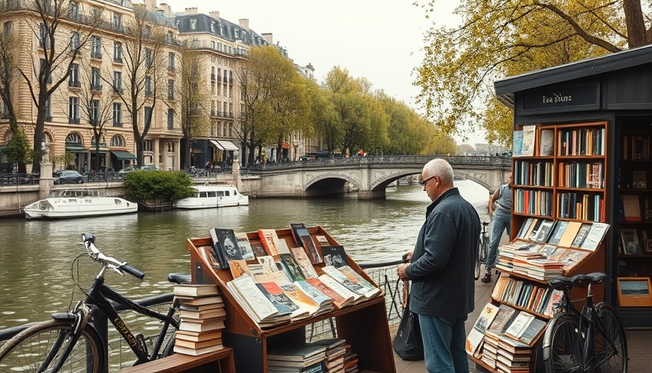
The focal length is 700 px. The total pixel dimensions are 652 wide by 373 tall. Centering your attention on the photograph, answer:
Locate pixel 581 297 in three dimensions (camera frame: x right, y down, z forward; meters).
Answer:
(2.19, 0.95, 6.02)

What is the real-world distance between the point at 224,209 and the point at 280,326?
129 feet

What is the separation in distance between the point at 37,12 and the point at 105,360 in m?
41.3

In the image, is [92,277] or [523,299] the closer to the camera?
[523,299]

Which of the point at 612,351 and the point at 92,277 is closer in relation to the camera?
the point at 612,351

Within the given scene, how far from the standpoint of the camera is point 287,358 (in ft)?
14.5

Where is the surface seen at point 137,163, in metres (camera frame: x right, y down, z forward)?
(-12.16, -1.48, 45.44)

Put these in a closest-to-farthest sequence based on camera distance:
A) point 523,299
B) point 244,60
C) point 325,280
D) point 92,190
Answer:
point 325,280, point 523,299, point 92,190, point 244,60

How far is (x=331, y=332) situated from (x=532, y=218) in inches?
95.1

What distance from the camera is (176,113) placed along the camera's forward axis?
56.0 meters

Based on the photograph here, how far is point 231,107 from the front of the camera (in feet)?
237

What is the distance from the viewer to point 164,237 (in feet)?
90.6

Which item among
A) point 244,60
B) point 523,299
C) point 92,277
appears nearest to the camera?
point 523,299

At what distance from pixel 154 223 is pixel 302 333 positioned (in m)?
29.6

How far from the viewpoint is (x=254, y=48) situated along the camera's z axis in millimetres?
58875

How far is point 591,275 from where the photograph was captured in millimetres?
5340

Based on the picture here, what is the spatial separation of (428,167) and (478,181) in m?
45.7

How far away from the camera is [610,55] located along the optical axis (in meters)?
6.42

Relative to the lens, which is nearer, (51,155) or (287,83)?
(51,155)

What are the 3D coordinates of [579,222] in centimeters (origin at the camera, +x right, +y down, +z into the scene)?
(237, 34, 657)

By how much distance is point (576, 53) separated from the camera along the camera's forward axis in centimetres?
2038

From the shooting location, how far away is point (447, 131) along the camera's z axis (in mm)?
18609

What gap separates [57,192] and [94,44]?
18302 mm
